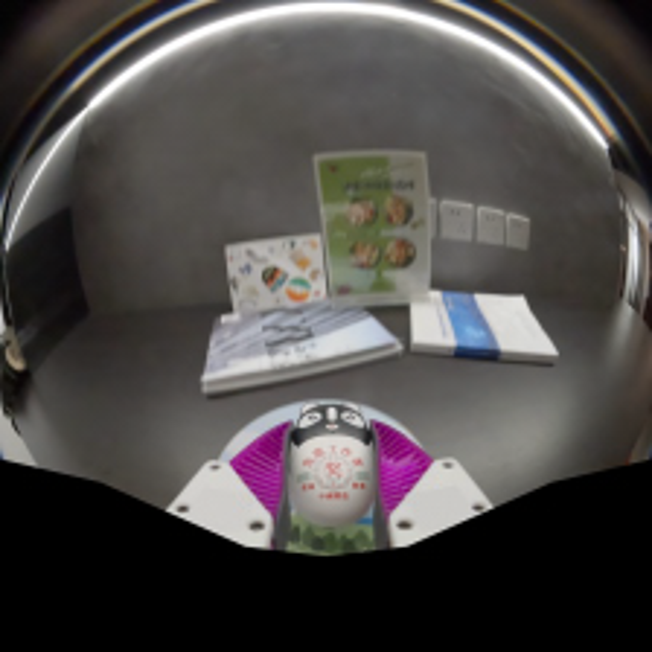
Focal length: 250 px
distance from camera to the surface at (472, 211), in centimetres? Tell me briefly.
Depth: 56.8 centimeters.
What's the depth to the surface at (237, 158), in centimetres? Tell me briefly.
Estimated at 52.7 centimeters.
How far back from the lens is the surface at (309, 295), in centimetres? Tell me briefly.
Approximately 65.7 centimeters.
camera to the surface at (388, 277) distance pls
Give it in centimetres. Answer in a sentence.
It's 58.9 centimeters away.
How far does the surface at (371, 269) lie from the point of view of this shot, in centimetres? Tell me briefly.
About 58.2 centimeters from the camera.
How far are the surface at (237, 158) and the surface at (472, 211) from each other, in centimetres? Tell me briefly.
65.0 centimeters or so.
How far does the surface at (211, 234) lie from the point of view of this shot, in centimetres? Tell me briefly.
Roughly 62.6 centimeters.
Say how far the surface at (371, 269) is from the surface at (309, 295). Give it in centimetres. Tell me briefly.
Best guess: 17.4 centimeters.
